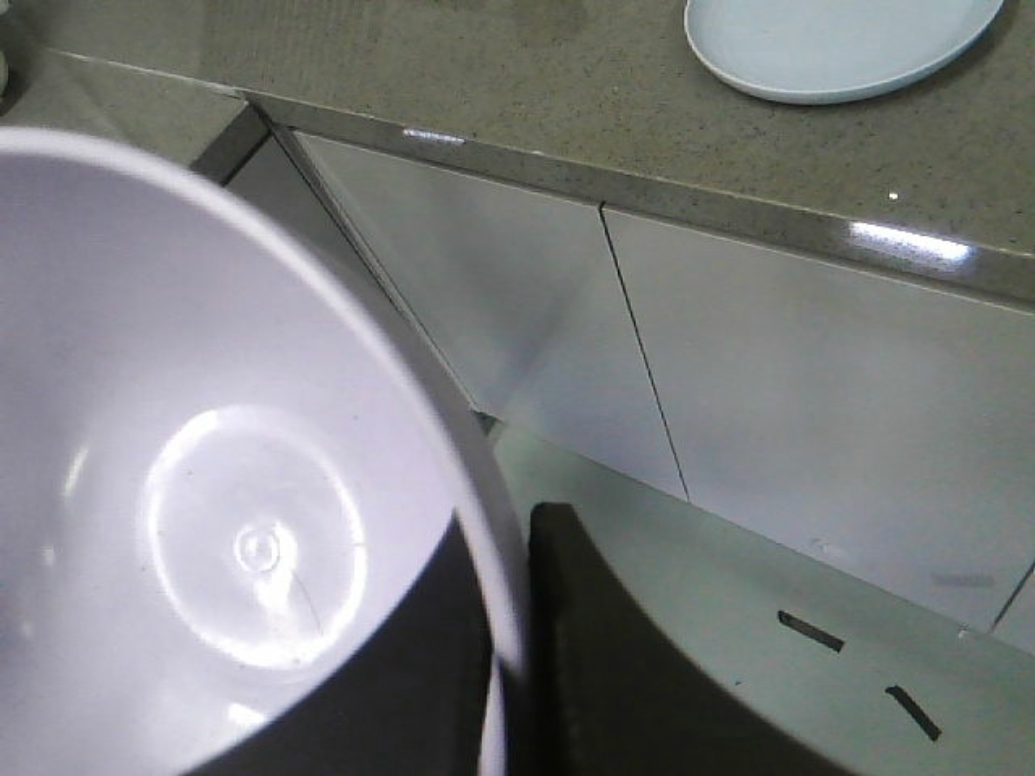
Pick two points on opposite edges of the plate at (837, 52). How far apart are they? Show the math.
Actual size ≈ 18.4 cm
Opposite edges: (694, 52), (964, 52)
Size in pixels = 964 − 694 = 270 px
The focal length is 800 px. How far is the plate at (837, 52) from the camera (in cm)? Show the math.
Distance from the camera = focal length × actual size ÷ size in pixels = 800 × 18.4 ÷ 270 = 54.5 cm
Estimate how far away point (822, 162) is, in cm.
56.0
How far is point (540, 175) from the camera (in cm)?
68.0
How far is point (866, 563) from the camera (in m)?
1.05
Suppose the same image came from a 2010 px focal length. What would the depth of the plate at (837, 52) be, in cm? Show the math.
Distance from the camera = focal length × actual size ÷ size in pixels = 2010 × 18.4 ÷ 270 = 137.0 cm
